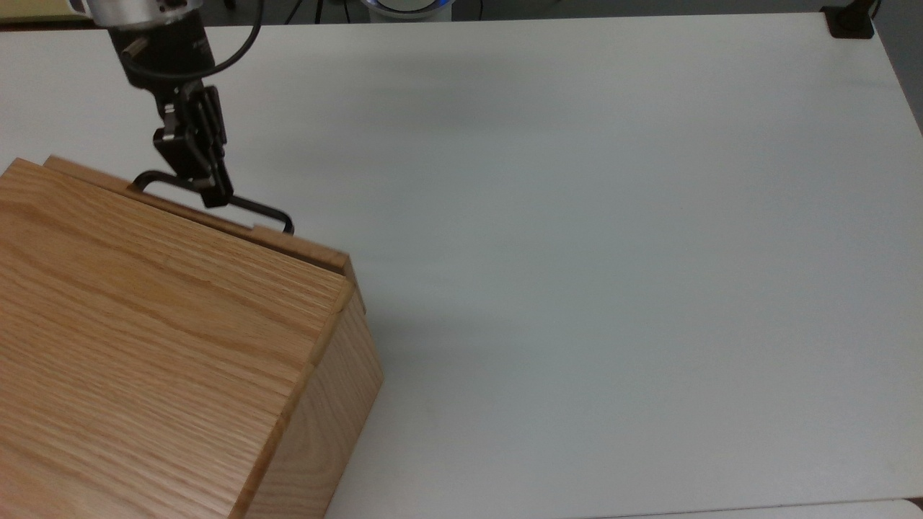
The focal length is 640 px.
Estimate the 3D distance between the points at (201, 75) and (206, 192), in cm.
11.4
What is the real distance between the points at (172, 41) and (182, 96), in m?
0.05
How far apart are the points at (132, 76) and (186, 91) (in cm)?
4.3
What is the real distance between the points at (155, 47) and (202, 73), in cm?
4.2
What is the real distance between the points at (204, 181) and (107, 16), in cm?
15.9
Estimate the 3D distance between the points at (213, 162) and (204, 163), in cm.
2.7
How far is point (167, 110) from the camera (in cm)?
54.9
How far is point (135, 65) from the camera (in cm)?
52.8
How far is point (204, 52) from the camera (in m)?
0.55
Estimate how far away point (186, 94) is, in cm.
56.2
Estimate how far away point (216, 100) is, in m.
0.64
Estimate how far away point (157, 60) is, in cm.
52.5
